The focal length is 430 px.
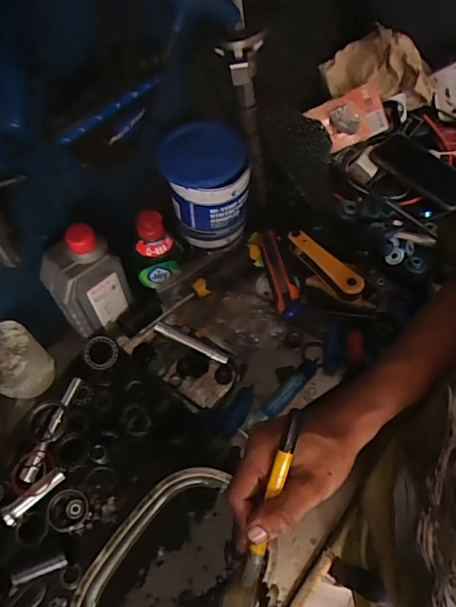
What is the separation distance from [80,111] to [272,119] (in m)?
0.247

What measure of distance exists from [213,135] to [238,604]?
0.477m

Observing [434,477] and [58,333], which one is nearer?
[434,477]

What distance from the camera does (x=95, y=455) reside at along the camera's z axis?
50.4 cm

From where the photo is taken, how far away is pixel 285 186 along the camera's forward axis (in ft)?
2.038

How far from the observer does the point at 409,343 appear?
0.405 meters

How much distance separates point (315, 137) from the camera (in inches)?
22.06

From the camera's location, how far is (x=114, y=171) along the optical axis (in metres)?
0.489

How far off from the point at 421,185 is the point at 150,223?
406 mm

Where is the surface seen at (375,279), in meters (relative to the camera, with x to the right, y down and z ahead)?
(0.197, -0.032, 0.578)

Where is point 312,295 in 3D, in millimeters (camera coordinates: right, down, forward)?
(118, -12, 606)

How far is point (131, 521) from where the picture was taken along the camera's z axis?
46.3cm

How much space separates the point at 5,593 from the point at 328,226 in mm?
575

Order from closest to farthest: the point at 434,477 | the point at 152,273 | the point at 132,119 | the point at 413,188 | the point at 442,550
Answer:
1. the point at 442,550
2. the point at 434,477
3. the point at 132,119
4. the point at 152,273
5. the point at 413,188

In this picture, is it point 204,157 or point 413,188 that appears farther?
point 413,188

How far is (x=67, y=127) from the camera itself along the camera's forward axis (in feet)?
1.283

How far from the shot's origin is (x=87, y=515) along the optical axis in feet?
1.590

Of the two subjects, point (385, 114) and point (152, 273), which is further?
point (385, 114)

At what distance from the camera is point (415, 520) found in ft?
1.140

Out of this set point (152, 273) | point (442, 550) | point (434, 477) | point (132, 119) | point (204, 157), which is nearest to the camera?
point (442, 550)

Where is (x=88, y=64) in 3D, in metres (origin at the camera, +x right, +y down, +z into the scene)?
(-0.117, -0.200, 0.367)

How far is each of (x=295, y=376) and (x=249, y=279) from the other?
0.514ft

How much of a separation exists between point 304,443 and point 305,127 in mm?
406
